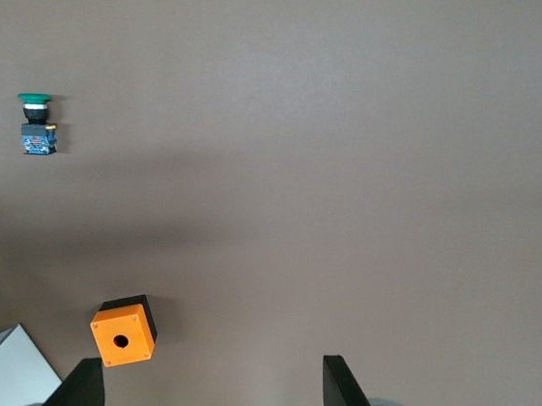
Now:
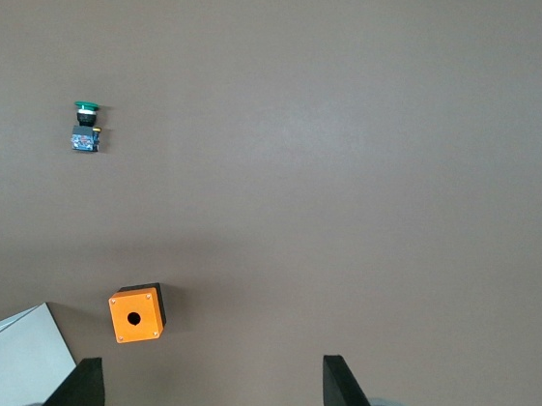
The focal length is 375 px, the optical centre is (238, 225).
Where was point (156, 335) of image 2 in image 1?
[148, 356]
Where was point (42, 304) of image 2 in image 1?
[17, 326]
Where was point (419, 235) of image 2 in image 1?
[431, 226]
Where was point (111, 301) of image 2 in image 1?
[93, 324]
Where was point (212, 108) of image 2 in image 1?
[190, 92]
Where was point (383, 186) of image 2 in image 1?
[392, 174]
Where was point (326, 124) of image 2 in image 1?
[327, 105]
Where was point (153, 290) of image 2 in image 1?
[139, 308]
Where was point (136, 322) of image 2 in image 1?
[124, 344]
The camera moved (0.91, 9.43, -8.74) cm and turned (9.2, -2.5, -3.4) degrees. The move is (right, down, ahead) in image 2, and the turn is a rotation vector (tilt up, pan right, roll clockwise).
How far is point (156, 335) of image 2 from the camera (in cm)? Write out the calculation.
In image 1: (148, 356)
Lens distortion: small
Without the rotation = (148, 356) rotated by (-9.2, 2.5, 3.4) degrees = (149, 421)
Parallax in y = 421 − 335 = 86 px
Pixels from centre = 421 − 225 = 196 px
Depth = (focal length × move down − pixels from centre × move ahead) / parallax = (375 × 9.43 − 196 × (-8.74)) / 86 = (3536.25 − (-1713.04)) / 86 = 5249.29 / 86 = 61.0 cm
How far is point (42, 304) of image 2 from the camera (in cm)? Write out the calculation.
In image 1: (17, 326)
Lens distortion: small
Without the rotation = (17, 326) rotated by (-9.2, 2.5, 3.4) degrees = (20, 377)
Parallax in y = 377 − 304 = 73 px
Pixels from centre = 377 − 225 = 152 px
Depth = (focal length × move down − pixels from centre × move ahead) / parallax = (375 × 9.43 − 152 × (-8.74)) / 73 = (3536.25 − (-1328.48)) / 73 = 4864.73 / 73 = 66.6 cm
